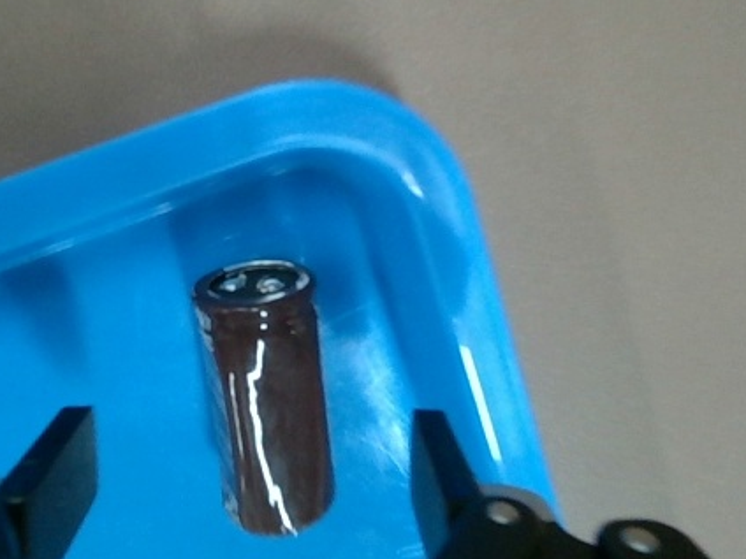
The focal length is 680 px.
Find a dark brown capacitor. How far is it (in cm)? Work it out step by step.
Position in the image: (263, 410)
Edges: (251, 262), (279, 535)
Size in the image = √((279 - 251)² + (535 - 262)²) = 274 px
True size ≈ 6.8 cm
Depth = focal length × true size / size in the image = 680 × 6.8 / 274 = 16.9 cm
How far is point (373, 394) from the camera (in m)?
0.19
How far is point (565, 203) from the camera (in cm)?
17.9
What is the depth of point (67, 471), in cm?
13.8
